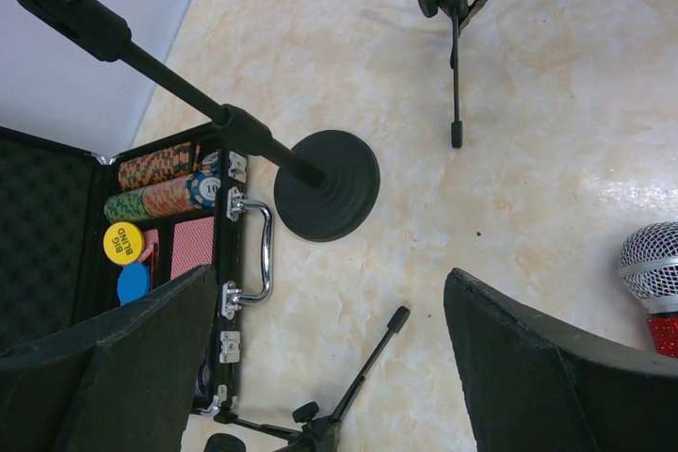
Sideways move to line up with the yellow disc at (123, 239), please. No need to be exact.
24 cm to the left.
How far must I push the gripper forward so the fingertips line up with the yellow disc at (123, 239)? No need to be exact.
About 21 cm.
